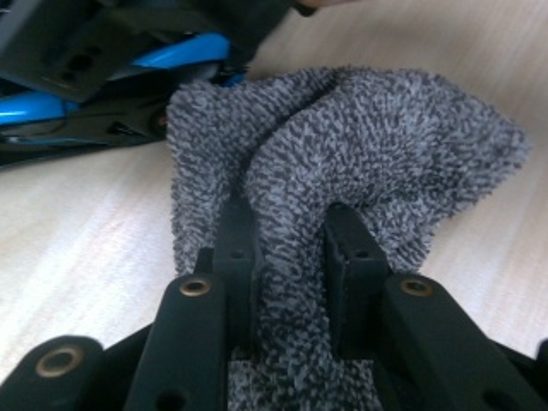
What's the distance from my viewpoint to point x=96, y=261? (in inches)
4.5

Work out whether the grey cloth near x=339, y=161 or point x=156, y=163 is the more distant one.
point x=156, y=163

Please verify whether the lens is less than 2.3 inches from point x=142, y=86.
No

